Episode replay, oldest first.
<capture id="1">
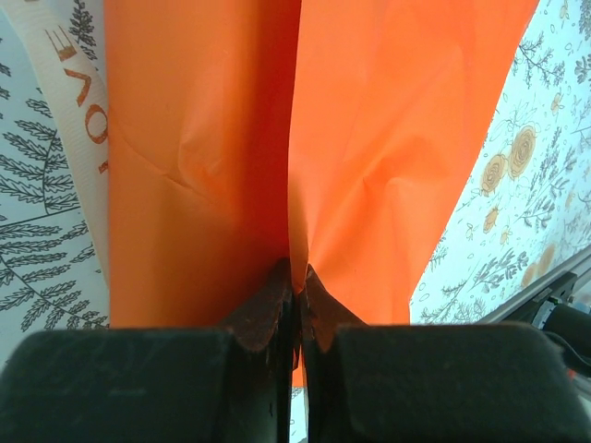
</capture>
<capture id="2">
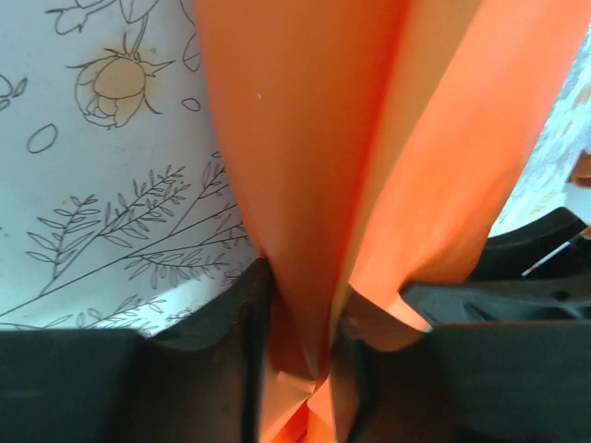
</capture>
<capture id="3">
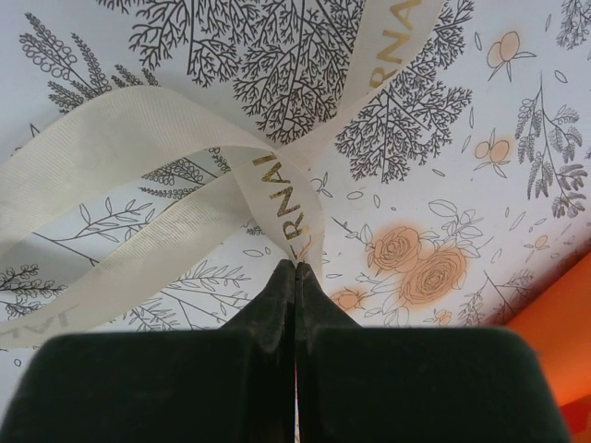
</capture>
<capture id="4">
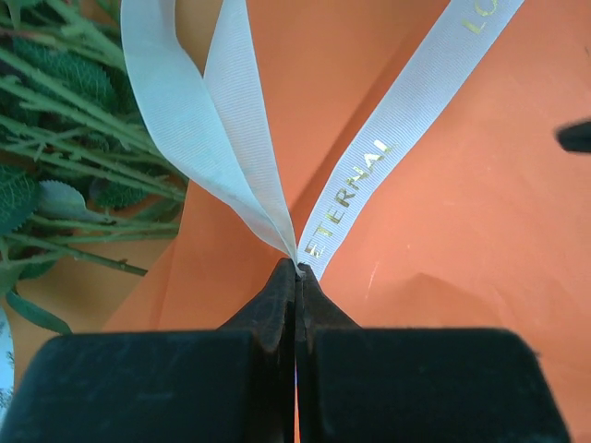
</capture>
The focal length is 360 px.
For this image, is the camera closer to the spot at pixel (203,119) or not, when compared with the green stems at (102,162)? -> yes
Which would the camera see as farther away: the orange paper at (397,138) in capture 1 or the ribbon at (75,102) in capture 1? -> the orange paper
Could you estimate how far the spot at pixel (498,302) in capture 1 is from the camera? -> 0.333m
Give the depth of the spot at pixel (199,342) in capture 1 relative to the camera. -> 0.033m
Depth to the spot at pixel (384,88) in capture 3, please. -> 0.135m
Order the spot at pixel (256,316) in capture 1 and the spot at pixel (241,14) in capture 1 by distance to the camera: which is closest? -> the spot at pixel (256,316) in capture 1
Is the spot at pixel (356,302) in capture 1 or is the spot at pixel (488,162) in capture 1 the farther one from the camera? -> the spot at pixel (488,162) in capture 1
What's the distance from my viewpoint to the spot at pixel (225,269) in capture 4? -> 0.163m
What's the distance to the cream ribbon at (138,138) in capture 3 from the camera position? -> 0.115m
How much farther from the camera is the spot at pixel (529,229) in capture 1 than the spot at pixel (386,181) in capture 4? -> 0.158m
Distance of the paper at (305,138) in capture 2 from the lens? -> 0.106m
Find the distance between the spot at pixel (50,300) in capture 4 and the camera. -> 0.197m
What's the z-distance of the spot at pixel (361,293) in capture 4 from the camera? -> 0.178m
